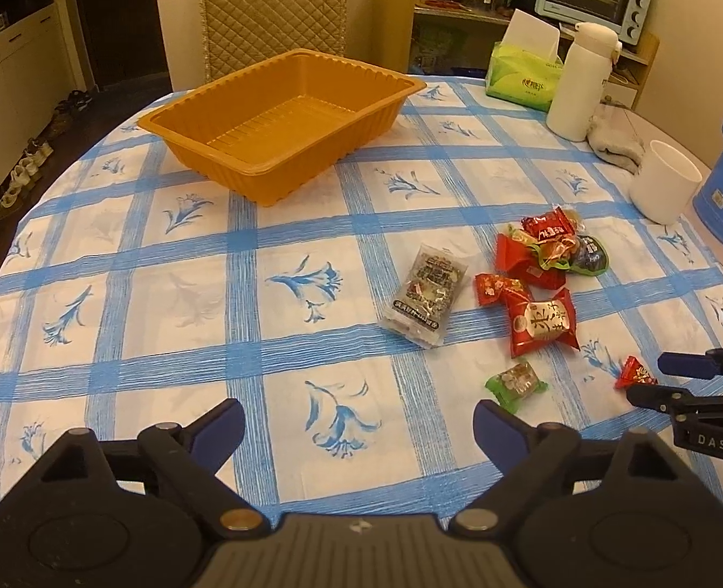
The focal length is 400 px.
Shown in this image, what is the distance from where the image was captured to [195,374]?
0.857 ft

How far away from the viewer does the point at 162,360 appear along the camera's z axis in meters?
0.266

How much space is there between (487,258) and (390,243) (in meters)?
0.087

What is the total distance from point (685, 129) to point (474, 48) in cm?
81.6

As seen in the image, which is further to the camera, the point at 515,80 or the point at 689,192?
the point at 515,80

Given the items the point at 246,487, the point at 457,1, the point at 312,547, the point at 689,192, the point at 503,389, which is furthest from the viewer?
the point at 457,1

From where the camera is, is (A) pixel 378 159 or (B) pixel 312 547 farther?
(A) pixel 378 159

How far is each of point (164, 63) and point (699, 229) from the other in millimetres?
3166

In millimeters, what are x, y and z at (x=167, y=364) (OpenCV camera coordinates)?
(-140, 50, 264)

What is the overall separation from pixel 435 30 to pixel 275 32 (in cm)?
58.0

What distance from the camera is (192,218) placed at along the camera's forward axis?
35.9cm

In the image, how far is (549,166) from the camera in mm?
455

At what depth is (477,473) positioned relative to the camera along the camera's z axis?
0.751 feet

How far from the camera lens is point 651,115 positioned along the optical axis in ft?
3.412

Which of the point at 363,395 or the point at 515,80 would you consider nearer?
the point at 363,395

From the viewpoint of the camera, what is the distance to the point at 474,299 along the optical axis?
0.315 m

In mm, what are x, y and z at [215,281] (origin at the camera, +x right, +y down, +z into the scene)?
(-118, -11, 313)

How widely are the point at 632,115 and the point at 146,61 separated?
3035mm

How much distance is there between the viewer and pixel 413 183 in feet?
1.332

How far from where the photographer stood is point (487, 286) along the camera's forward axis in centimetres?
31.0

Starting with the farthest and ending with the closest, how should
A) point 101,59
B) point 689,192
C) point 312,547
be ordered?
point 101,59 → point 689,192 → point 312,547

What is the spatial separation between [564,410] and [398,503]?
0.451ft

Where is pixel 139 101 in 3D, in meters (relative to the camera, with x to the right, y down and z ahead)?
(-1.477, -1.296, 2.168)
